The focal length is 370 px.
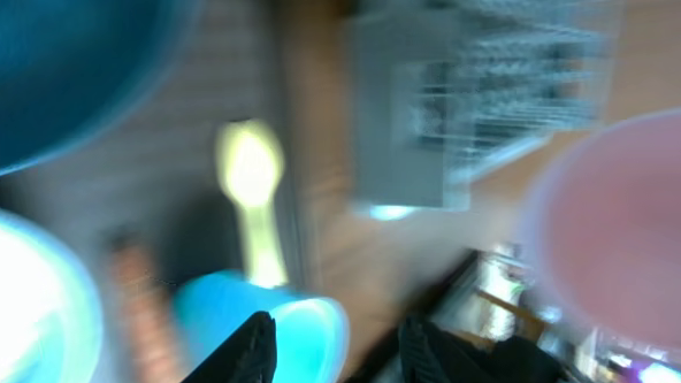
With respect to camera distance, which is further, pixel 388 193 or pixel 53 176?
pixel 388 193

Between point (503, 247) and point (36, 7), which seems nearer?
point (36, 7)

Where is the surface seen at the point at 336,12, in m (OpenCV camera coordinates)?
(-0.003, -0.135, 0.283)

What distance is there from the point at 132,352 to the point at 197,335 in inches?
1.73

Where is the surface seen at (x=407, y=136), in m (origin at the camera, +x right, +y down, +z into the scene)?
(0.052, -0.043, 0.293)

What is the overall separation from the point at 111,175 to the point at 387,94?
0.652ft

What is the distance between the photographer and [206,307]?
209mm

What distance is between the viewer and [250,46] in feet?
0.767

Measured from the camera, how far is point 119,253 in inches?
7.78

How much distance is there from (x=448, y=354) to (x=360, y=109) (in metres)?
0.264

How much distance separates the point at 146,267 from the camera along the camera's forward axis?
7.64 inches

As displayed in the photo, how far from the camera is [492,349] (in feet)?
1.293

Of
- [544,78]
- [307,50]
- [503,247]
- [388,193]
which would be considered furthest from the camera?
[503,247]

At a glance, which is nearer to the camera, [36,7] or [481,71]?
[36,7]

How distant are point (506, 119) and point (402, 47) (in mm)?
295

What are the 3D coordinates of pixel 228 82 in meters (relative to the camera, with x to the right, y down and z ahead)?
(-0.068, -0.066, 0.227)

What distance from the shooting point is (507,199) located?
2.107 ft

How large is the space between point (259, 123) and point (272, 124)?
0.41 inches

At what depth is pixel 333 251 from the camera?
0.329 meters

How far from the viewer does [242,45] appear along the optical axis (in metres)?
0.230

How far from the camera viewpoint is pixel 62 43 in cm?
15.6

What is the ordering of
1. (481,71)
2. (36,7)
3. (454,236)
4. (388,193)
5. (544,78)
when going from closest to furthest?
1. (36,7)
2. (388,193)
3. (481,71)
4. (454,236)
5. (544,78)

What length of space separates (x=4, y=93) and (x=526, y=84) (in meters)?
0.567
